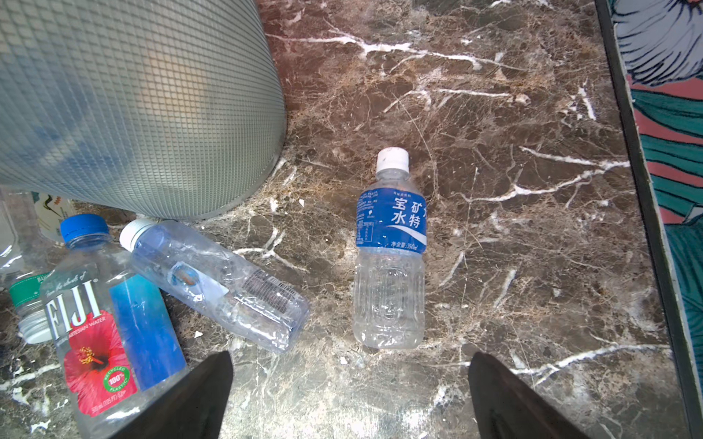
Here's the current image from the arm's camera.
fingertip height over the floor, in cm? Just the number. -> 15.9
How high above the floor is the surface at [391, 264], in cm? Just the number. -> 5.9
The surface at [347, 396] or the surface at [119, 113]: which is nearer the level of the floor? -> surface at [347, 396]
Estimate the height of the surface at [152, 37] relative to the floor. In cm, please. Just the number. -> 15.4
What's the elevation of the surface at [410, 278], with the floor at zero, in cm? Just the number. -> 5.8
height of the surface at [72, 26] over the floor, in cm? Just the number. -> 17.3
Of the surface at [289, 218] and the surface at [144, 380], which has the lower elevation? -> surface at [289, 218]
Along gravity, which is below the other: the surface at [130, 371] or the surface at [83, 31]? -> surface at [130, 371]
